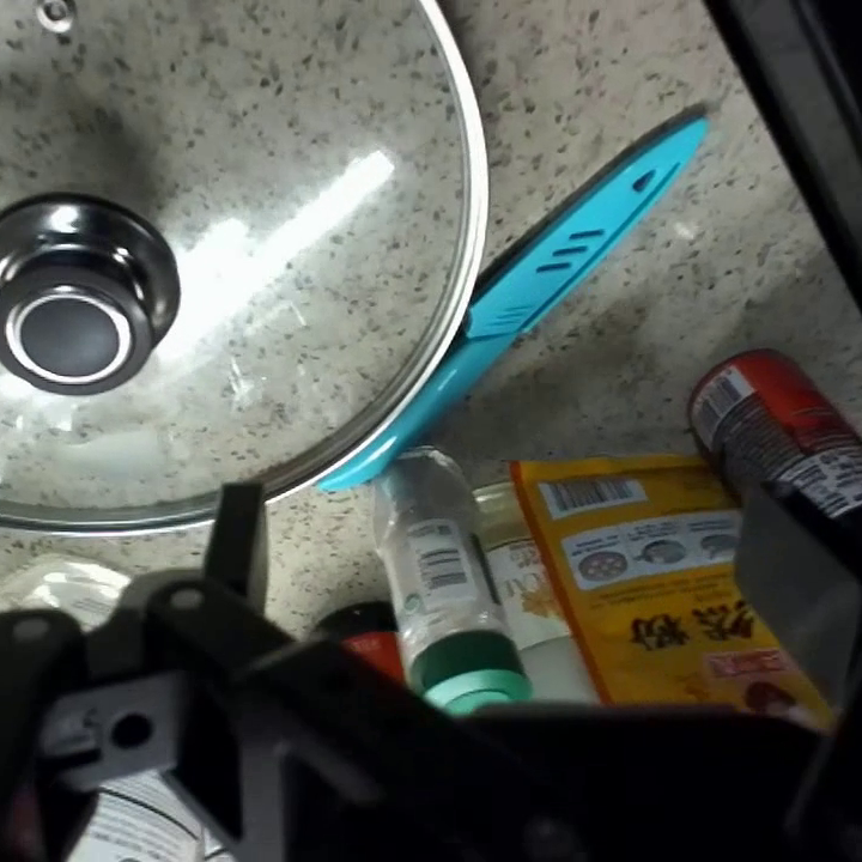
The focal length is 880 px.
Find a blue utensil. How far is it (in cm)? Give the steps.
Location: (544, 267)
Opposite edges: (483, 274), (534, 326)
Span in pixels = √((534 - 483)² + (326 - 274)²) = 73 px
True span ≈ 2.8 cm
Distance from the camera = focal length × true span / span in pixels = 880 × 2.8 / 73 = 33.8 cm
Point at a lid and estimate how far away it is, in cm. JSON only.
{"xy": [54, 247], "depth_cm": 24.7}
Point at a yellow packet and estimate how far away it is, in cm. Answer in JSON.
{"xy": [633, 518], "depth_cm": 36.5}
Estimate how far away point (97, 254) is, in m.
0.250
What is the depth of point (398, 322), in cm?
33.2
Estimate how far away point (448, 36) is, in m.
0.257
